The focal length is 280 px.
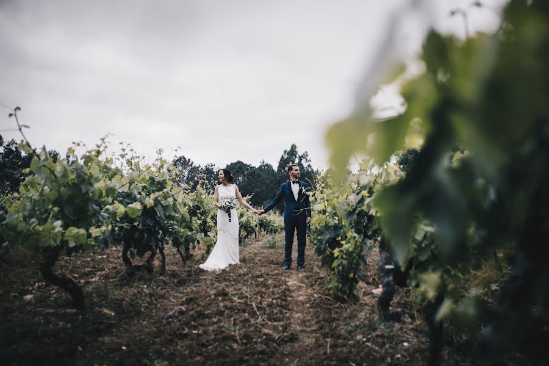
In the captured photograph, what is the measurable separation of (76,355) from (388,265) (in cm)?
314

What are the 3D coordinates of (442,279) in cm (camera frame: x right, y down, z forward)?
(123, 71, 204)

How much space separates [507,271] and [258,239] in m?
12.2

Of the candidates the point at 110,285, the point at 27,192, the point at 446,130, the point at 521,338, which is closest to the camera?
the point at 446,130

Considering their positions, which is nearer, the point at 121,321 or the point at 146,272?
the point at 121,321

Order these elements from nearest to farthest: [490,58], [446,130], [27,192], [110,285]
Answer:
[490,58], [446,130], [27,192], [110,285]

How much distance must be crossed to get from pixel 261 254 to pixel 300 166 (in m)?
39.9

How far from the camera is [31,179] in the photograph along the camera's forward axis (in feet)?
10.1

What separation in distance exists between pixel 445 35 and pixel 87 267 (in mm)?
6654

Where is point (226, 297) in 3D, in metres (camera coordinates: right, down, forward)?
(-0.72, 1.70, 4.13)

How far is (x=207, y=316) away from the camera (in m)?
3.48

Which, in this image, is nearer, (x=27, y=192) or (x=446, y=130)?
(x=446, y=130)

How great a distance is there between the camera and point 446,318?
2.84 m

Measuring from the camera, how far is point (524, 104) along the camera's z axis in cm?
40

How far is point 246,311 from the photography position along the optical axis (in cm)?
363

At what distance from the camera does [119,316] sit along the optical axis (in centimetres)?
355

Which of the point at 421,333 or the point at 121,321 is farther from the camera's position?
the point at 121,321

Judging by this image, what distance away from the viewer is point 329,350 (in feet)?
8.66

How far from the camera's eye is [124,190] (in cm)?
380

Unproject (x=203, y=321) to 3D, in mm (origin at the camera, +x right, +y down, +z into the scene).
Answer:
(-850, 1653, 3344)

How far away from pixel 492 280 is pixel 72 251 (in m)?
5.38

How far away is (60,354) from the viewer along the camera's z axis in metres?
2.47

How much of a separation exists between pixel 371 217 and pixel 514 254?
208 centimetres
